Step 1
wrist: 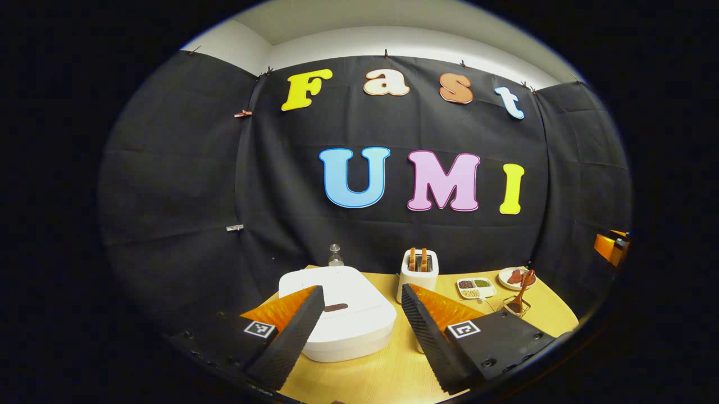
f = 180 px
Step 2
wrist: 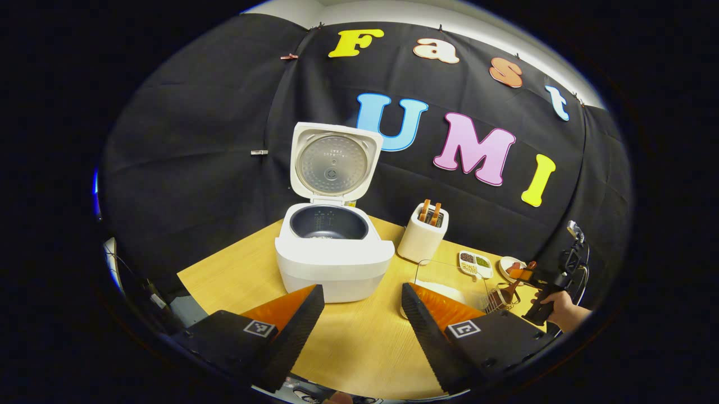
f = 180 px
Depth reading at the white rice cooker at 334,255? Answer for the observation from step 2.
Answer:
0.281 meters
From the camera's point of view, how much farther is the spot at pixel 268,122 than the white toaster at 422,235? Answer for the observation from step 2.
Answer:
0.300 meters
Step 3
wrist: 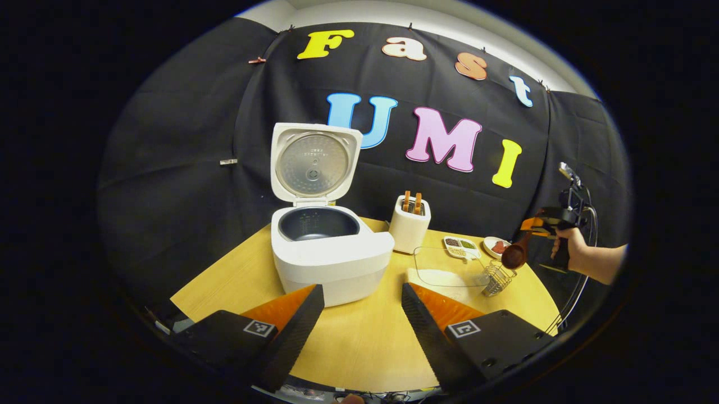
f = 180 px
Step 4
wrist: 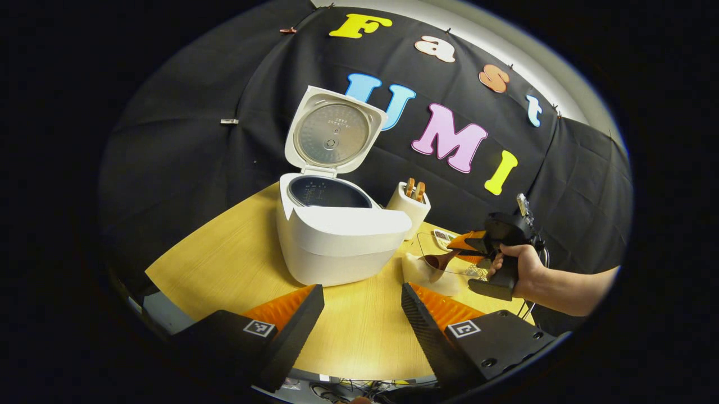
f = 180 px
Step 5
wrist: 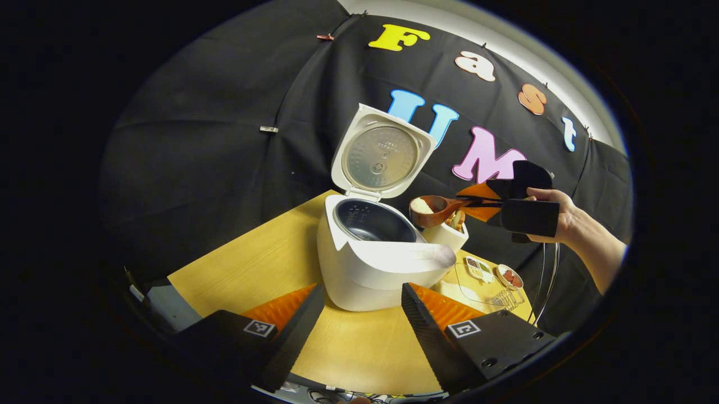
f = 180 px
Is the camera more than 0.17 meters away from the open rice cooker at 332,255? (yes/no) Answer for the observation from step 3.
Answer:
yes
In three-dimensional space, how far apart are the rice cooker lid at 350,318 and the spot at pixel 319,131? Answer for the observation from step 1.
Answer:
0.838 meters
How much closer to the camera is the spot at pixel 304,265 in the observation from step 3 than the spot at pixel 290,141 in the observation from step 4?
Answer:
0.139 meters
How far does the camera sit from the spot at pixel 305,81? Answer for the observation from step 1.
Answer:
0.748 meters
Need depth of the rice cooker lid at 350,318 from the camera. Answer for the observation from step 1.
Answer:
0.269 meters
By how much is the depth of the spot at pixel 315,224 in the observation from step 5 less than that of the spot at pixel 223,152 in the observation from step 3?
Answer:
0.119 meters
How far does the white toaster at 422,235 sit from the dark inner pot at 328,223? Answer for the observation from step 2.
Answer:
0.289 meters
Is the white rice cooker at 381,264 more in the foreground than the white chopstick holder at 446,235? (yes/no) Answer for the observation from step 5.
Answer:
yes
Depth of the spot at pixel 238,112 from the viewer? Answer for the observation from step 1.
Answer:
0.725 meters
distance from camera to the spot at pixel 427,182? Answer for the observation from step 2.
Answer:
0.741 meters
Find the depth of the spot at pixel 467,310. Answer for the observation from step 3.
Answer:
0.086 meters
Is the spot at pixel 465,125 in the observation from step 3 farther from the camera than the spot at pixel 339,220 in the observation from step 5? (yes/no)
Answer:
yes
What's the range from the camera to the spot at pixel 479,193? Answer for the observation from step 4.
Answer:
0.818 meters
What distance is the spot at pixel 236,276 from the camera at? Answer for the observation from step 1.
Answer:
0.761 meters
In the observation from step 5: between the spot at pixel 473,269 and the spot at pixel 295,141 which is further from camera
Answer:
the spot at pixel 295,141
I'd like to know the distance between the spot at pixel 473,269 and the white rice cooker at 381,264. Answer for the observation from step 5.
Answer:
0.596 meters
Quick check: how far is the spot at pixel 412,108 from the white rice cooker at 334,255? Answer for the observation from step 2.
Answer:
0.730 meters
